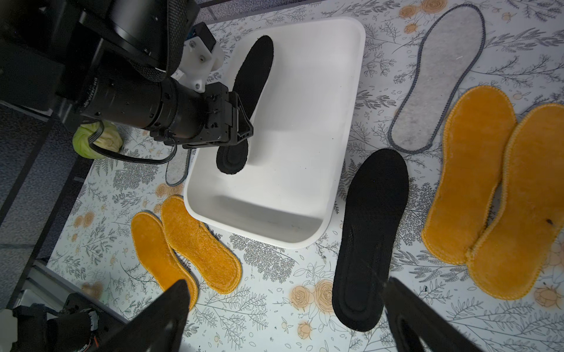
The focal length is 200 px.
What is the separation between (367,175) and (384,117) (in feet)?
0.328

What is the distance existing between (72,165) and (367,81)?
2.674 feet

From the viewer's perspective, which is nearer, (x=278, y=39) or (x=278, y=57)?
(x=278, y=39)

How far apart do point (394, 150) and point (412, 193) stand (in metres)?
0.064

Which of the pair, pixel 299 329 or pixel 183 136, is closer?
pixel 183 136

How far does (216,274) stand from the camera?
334 mm

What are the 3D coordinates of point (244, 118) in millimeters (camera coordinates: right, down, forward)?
(-58, -82, 293)

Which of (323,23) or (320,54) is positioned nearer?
(323,23)

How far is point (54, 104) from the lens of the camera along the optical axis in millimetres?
136

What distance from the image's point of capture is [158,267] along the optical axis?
1.247ft

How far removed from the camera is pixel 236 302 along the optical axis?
0.319m

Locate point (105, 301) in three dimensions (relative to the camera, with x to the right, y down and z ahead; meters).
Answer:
(-0.371, 0.241, 0.410)

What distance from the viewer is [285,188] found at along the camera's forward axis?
0.345 metres

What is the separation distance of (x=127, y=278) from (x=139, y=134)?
0.337 metres

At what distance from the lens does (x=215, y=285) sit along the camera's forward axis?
32.8cm

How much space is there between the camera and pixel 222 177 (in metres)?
0.389

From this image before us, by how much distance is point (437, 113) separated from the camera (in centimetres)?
29.6
